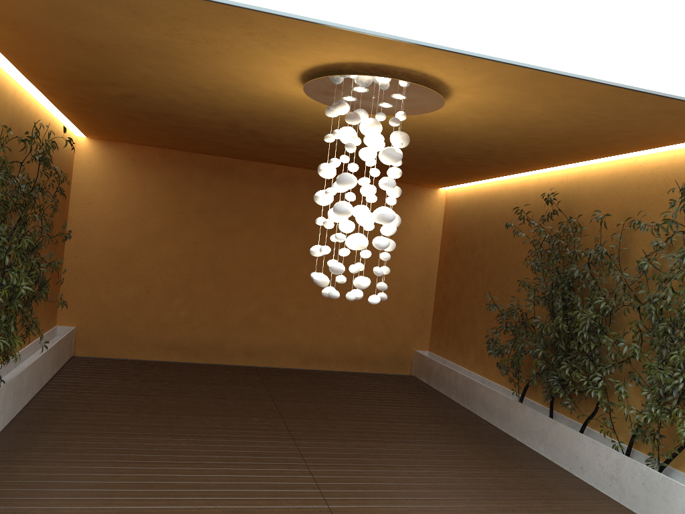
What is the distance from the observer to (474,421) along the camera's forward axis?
699 cm

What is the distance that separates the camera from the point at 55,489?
401 centimetres

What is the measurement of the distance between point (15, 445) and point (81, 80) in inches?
118

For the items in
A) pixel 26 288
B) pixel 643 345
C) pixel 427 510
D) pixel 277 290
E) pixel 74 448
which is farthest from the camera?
pixel 277 290

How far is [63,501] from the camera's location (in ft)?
12.6

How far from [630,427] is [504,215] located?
129 inches

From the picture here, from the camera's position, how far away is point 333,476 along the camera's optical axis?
479 centimetres

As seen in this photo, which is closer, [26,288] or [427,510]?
[26,288]

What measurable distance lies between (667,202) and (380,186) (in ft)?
9.08

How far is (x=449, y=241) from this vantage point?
361 inches

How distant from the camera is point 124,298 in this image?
8.30m

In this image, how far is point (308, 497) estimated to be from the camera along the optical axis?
14.2 ft

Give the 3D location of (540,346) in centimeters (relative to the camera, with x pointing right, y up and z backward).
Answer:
(195, -88, -582)

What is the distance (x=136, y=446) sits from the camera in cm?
498

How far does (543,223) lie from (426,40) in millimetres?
4077

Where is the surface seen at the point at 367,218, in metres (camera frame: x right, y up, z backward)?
(0.19, 0.29, -4.42)

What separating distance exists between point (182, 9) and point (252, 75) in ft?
3.67

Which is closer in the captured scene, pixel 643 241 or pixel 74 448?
pixel 74 448

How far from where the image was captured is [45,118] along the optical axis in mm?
6331

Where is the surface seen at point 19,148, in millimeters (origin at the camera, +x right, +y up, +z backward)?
(-3005, 1010, -5512)

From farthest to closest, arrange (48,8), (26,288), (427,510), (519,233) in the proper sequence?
(519,233), (427,510), (26,288), (48,8)

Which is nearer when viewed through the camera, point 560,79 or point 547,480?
point 560,79

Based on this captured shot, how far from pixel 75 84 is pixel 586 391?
17.0ft
